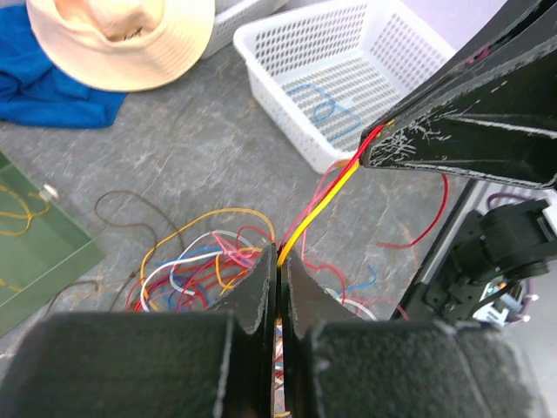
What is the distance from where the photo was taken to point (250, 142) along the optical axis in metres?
0.531

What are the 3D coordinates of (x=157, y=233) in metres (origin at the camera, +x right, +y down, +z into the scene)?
(-0.162, 0.030, 0.435)

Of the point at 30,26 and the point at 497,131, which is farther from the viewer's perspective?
the point at 30,26

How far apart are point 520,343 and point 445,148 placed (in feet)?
1.566

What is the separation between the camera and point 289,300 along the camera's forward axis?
87mm

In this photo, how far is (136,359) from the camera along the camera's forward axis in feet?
0.101

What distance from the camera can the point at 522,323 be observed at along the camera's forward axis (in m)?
0.491

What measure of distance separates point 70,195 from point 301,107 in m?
0.371

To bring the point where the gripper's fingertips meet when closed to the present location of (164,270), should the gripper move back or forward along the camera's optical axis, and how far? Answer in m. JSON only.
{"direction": "forward", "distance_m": 0.266}

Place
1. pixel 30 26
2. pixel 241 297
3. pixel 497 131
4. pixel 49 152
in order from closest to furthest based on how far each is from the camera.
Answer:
pixel 241 297, pixel 497 131, pixel 49 152, pixel 30 26

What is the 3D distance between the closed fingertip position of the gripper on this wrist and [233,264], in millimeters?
300

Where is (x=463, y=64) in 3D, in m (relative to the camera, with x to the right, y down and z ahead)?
(0.071, -0.058, 0.134)

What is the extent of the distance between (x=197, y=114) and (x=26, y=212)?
0.265 metres

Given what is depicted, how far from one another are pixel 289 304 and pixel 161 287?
1.181ft

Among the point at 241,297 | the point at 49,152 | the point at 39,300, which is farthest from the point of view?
the point at 49,152

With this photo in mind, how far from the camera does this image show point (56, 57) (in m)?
0.497

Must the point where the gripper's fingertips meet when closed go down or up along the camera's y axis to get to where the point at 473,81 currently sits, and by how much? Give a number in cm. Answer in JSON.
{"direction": "up", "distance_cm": 6.6}

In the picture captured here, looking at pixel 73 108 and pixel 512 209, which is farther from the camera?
pixel 73 108

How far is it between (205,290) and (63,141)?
0.286m

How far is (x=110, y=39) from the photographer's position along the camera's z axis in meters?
0.464

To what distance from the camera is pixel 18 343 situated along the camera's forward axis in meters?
0.351

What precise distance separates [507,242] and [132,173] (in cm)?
48.2

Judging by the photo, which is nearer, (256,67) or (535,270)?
(535,270)

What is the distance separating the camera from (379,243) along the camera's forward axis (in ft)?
1.643

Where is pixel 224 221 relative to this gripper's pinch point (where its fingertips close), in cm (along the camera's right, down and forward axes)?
(-7.8, -0.3, 31.3)

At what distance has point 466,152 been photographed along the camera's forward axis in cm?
14.7

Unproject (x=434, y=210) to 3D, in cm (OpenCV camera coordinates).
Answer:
(24.5, 0.0, 55.1)
